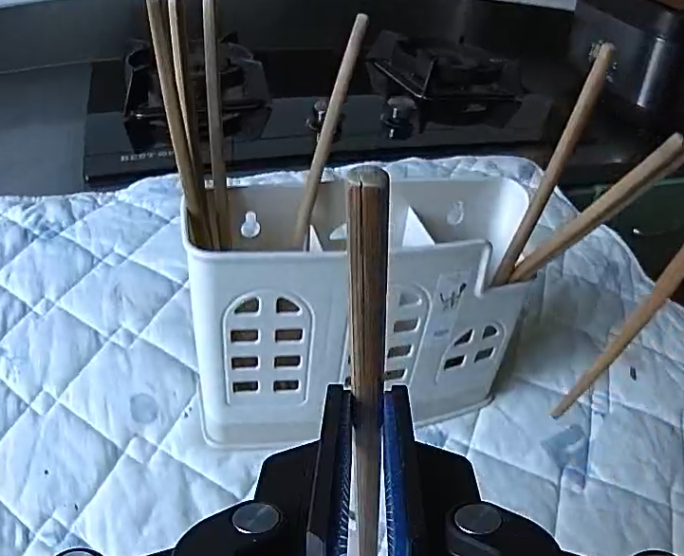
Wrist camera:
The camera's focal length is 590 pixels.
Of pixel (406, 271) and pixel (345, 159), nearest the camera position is pixel (406, 271).
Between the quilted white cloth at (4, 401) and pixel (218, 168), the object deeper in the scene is the quilted white cloth at (4, 401).
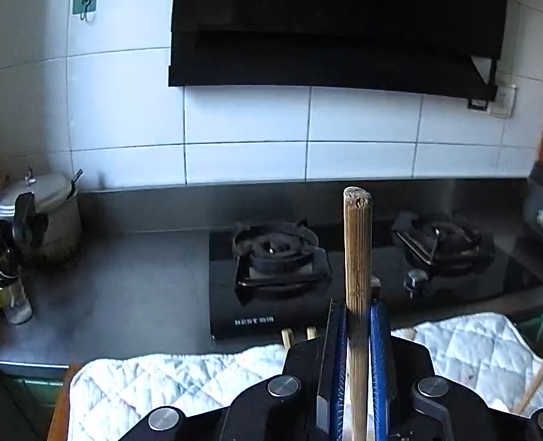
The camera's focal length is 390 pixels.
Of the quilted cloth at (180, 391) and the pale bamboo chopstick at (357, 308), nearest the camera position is the pale bamboo chopstick.
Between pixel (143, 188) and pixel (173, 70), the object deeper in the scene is pixel (143, 188).
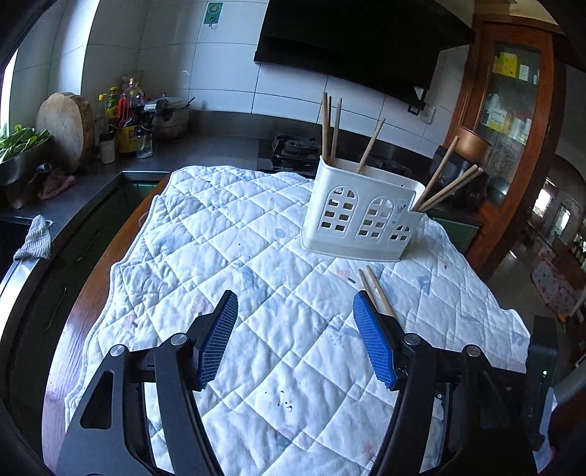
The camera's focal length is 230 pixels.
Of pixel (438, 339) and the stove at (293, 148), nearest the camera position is pixel (438, 339).
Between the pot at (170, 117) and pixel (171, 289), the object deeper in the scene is the pot at (170, 117).
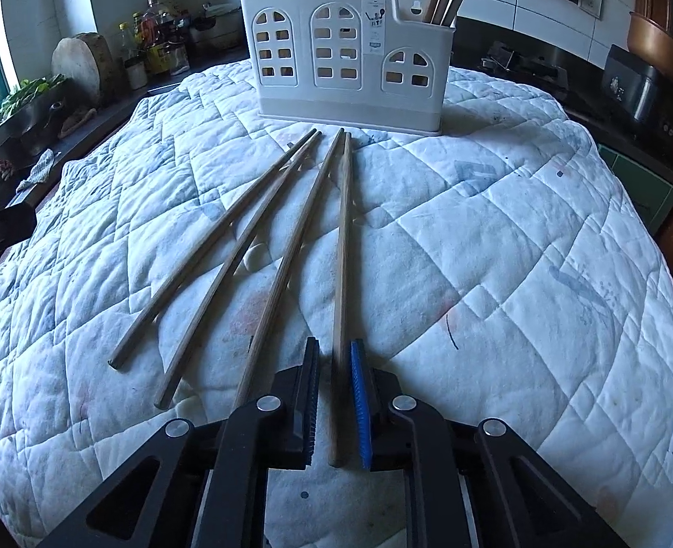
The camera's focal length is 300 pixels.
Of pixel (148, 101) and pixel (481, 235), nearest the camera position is pixel (481, 235).
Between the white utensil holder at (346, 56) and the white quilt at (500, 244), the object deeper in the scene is the white utensil holder.
